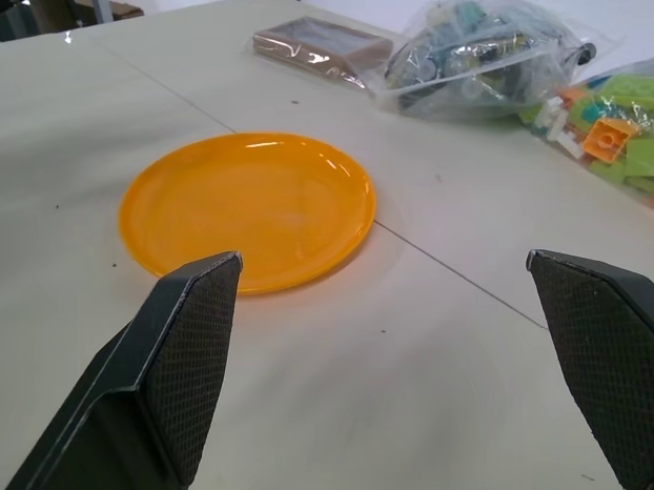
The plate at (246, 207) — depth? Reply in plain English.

Roughly 13.6 inches.

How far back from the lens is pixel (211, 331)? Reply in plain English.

3.2 inches, roughly.

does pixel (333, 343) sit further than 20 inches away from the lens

no

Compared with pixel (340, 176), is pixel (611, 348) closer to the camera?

yes

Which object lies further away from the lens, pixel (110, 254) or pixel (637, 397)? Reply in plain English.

That would be pixel (110, 254).

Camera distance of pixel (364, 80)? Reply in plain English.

I'd say 20.9 inches.

